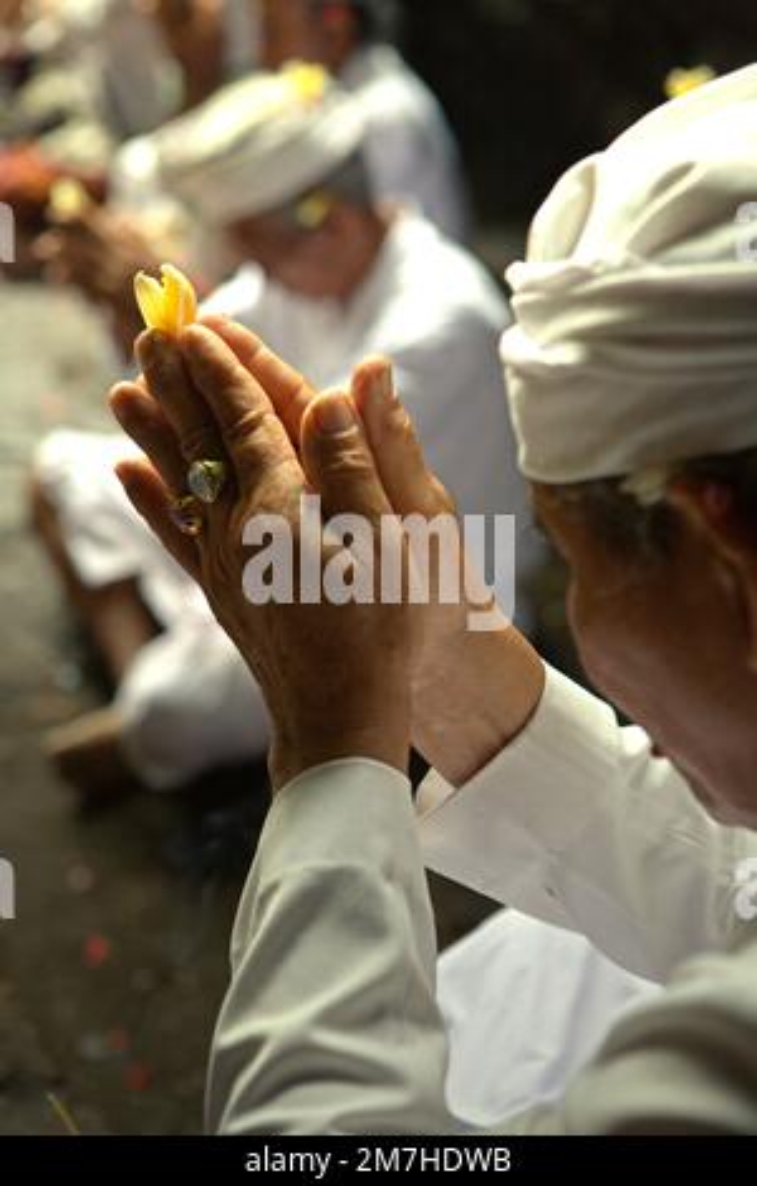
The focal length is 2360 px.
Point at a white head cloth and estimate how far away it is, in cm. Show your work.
Location: (258, 145)
Opposite edges: (165, 182), (354, 102)
Size in the image = √((354 − 165)² + (182 − 102)²) = 205 px
Physical size ≈ 24.1 cm
Depth = focal length × physical size / size in the image = 2360 × 24.1 / 205 = 277.4 cm
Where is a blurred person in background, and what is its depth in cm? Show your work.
Location: (324, 329)
Opposite edges: (97, 788), (359, 107)
Size in the image = √((359 − 97)² + (788 − 107)²) = 730 px
Physical size ≈ 84.8 cm
Depth = focal length × physical size / size in the image = 2360 × 84.8 / 730 = 274.1 cm
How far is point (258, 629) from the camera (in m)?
1.67
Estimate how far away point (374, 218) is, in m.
2.75
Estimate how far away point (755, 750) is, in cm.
163.3
